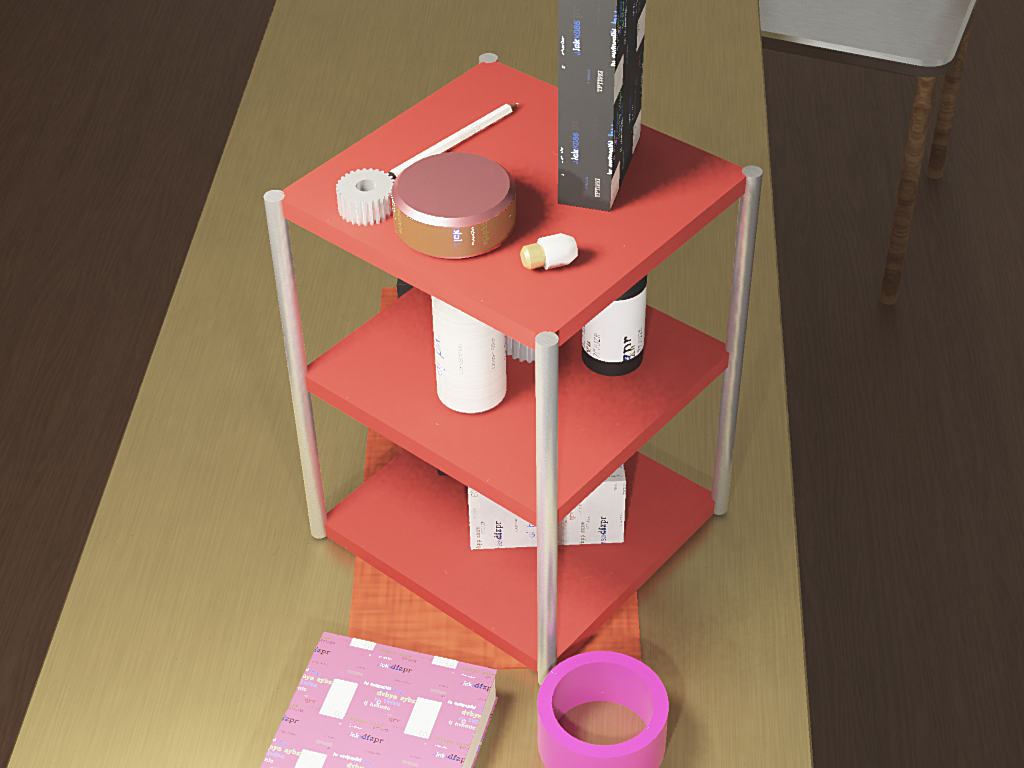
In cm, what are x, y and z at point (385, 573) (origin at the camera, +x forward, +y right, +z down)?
(139.0, -10.5, 15.8)

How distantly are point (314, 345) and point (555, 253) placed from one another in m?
0.55

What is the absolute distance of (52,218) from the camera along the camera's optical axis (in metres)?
2.96

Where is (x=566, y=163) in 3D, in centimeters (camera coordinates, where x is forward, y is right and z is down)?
(115.1, 3.8, -15.2)

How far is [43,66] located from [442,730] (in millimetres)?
2444

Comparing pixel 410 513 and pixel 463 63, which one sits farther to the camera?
pixel 463 63

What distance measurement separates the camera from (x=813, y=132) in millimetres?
3119

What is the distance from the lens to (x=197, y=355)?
160.4cm

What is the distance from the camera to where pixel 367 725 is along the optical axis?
1239 millimetres

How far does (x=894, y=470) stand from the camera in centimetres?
246.4

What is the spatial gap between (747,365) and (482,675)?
18.20 inches

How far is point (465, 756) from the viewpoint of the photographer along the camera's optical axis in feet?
4.00

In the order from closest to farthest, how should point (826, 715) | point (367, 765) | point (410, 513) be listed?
point (367, 765)
point (410, 513)
point (826, 715)

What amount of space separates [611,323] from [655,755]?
12.69 inches

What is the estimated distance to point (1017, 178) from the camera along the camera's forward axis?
9.847 feet

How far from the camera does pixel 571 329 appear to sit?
1091 mm

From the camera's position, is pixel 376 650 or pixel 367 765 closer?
pixel 367 765
